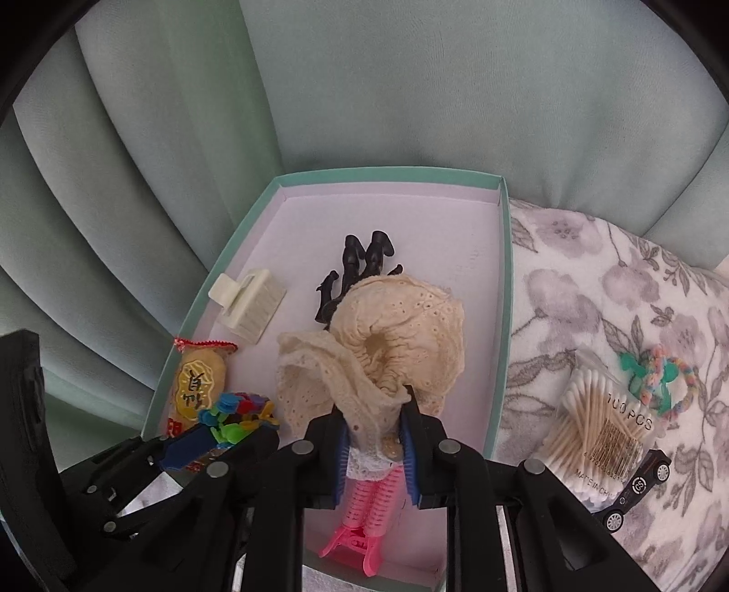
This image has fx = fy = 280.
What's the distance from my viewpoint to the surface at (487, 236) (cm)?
I'd estimate 20.1 cm.
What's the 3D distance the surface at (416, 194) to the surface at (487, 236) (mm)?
I get 80 mm.
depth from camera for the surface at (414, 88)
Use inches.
It's roughly 6.0 in from the lens.
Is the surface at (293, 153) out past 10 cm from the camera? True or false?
true
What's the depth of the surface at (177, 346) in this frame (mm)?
The camera is 187 mm from the surface at (177, 346).
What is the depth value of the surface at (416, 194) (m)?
About 0.237 m.
